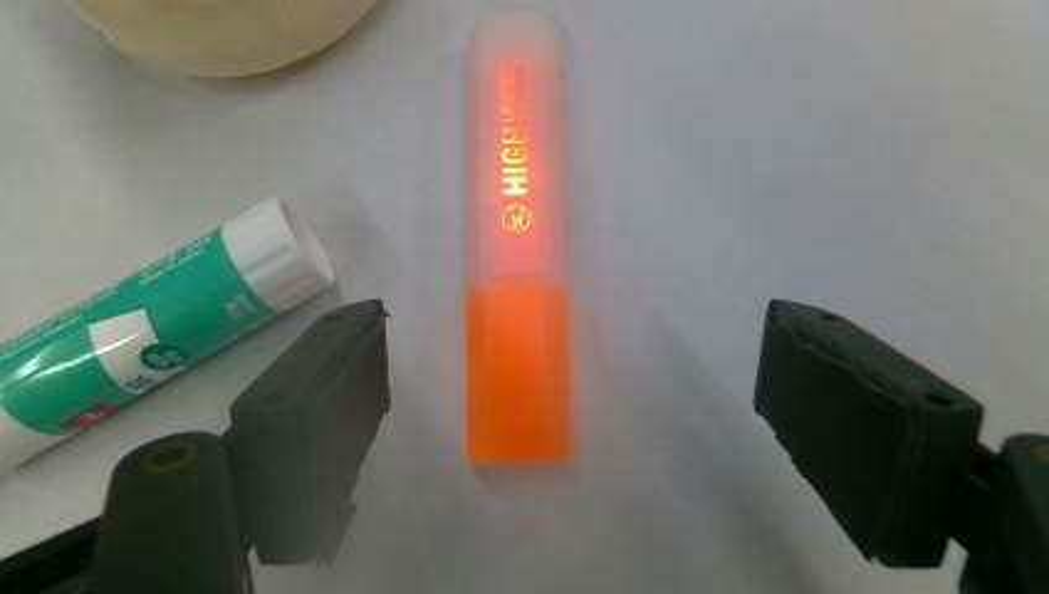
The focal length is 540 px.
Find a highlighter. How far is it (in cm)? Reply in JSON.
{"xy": [518, 362], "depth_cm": 11.9}
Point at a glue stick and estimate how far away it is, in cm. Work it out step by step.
Pixel: (110, 347)
Edge pixels: (119, 284), (170, 375)
Size in pixels = √((170 − 119)² + (375 − 284)²) = 104 px
True size ≈ 2.3 cm
Depth = focal length × true size / size in pixels = 540 × 2.3 / 104 = 11.9 cm
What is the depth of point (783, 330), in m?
0.09
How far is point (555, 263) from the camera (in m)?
0.13
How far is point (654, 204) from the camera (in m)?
0.14
